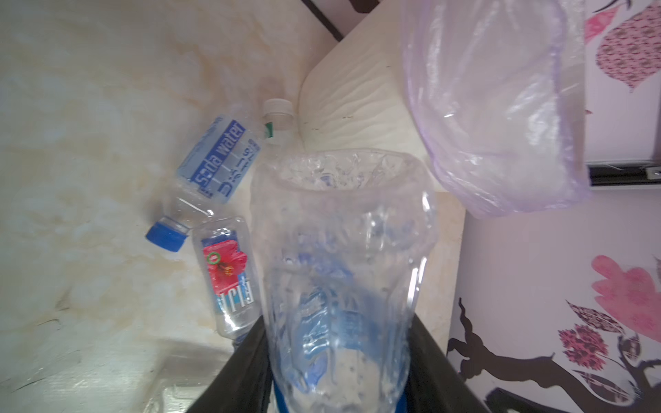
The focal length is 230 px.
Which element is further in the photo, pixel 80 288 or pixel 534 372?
pixel 534 372

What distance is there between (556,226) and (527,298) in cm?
20.5

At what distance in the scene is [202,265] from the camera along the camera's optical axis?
0.243 meters

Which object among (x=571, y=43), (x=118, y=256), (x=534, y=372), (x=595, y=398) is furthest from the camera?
(x=534, y=372)

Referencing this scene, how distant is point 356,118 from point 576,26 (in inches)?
11.55

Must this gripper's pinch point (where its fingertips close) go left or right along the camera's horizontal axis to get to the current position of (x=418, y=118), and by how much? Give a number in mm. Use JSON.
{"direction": "right", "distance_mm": 73}

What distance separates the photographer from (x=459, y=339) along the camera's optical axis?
723 millimetres

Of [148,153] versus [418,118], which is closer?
[418,118]

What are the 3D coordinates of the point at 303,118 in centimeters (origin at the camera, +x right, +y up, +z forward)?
(-4.8, 11.3, 35.6)

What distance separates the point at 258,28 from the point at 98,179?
264 mm

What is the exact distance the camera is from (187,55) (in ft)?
0.900

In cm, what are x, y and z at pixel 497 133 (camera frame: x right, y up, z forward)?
(11.6, 4.2, 16.5)

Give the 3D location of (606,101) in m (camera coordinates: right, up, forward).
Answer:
(0.537, 0.175, 0.453)

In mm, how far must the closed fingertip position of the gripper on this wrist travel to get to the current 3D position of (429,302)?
619

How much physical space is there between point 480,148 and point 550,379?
71.9 centimetres

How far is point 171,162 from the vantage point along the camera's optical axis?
262 millimetres

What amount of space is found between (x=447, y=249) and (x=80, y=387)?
745mm

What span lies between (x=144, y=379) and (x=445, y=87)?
390 mm

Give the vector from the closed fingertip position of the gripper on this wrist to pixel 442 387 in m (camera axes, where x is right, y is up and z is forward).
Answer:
(0.029, 0.004, -0.034)

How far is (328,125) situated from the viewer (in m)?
0.309

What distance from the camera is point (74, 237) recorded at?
0.705 ft

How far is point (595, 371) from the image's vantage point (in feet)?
1.696

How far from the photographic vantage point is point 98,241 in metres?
0.225

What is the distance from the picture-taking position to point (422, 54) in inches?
6.57

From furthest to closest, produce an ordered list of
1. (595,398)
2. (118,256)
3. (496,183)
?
(595,398)
(118,256)
(496,183)

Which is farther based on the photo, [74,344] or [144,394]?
[144,394]

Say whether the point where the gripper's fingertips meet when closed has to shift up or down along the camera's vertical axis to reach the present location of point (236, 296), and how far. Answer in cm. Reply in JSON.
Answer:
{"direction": "down", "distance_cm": 5.3}
